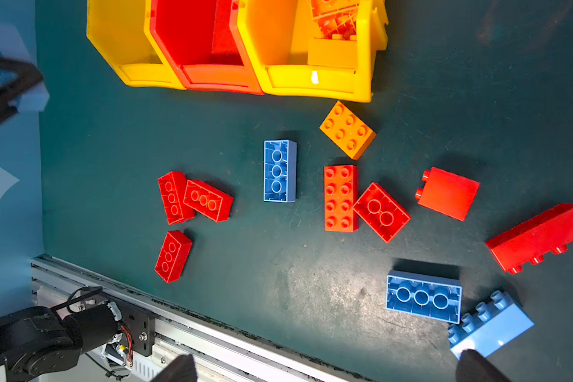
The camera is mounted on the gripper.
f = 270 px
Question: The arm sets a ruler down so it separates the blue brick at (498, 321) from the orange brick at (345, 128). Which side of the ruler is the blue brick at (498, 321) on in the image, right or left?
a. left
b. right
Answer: b. right

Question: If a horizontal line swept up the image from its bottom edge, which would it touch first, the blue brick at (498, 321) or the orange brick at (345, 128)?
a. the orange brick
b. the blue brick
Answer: b. the blue brick

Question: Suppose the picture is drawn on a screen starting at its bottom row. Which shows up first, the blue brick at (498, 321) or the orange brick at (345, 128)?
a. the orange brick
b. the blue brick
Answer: b. the blue brick

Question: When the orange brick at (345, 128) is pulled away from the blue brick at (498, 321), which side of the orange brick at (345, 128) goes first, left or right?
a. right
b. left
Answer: b. left

